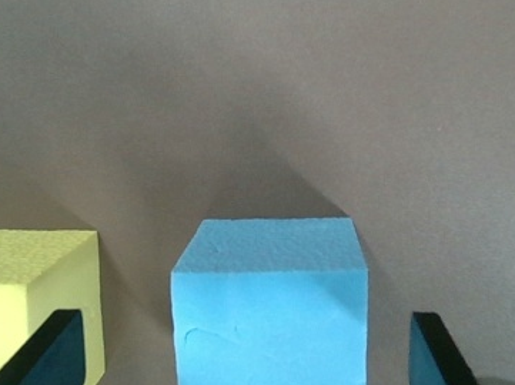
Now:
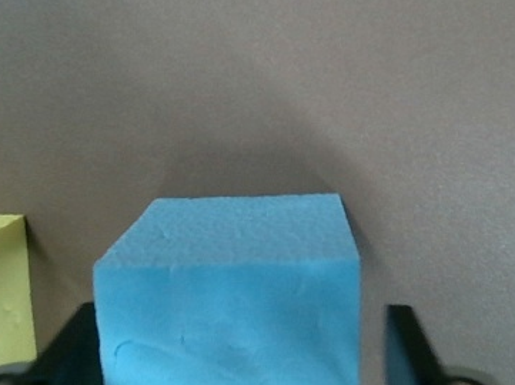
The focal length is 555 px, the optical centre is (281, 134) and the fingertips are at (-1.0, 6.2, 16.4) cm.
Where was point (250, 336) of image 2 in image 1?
[285, 326]
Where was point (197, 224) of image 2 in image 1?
[241, 241]
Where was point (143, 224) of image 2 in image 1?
[199, 240]
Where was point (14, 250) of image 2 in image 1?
[91, 259]
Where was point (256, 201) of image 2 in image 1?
[285, 223]
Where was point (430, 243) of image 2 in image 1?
[424, 258]
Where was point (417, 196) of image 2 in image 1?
[414, 220]
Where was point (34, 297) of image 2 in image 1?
[103, 297]
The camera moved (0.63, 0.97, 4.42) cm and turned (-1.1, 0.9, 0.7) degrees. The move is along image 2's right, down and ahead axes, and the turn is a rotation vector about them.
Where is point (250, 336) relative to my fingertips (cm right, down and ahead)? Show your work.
In image 1: (285, 326)
Lens distortion: small
Corrected for the turn = (285, 326) rotated by (1.1, -0.9, -0.7) degrees = (279, 314)
Shift in x = 279 - 250 = 29 px
Pixels from centre = 279 - 281 = -2 px
Depth = (focal length * move right - pixels from centre * move ahead) / shift = (555 * 0.63 - (-2) * 4.42) / 29 = (349.65 - (-8.84)) / 29 = 358.49 / 29 = 12.4 cm
Right of the camera = (x - centre x) * depth / focal length = (250 - 281) * 12.4 / 555 = -0.7 cm
Down from the camera = (y - centre y) * depth / focal length = (336 - 134) * 12.4 / 555 = 4.5 cm
From the fingertips = (right, down, depth) - fingertips = (-0.7, 4.5, 12.4) - (-1.0, 6.2, 16.4) = (0.3, -1.7, -4.0) cm
Between the fingers? no
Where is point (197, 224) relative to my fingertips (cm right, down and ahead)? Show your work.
In image 1: (241, 241)
Lens distortion: small
Corrected for the turn = (241, 241) rotated by (1.1, -0.9, -0.7) degrees = (234, 231)
Shift in x = 234 - 197 = 37 px
Pixels from centre = 234 - 281 = -47 px
Depth = (focal length * move right - pixels from centre * move ahead) / shift = (555 * 0.63 - (-47) * 4.42) / 37 = (349.65 - (-207.74)) / 37 = 557.39 / 37 = 15.1 cm
Right of the camera = (x - centre x) * depth / focal length = (197 - 281) * 15.1 / 555 = -2.3 cm
Down from the camera = (y - centre y) * depth / focal length = (224 - 134) * 15.1 / 555 = 2.4 cm
From the fingertips = (right, down, depth) - fingertips = (-2.3, 2.4, 15.1) - (-1.0, 6.2, 16.4) = (-1.3, -3.8, -1.3) cm
Between the fingers? no
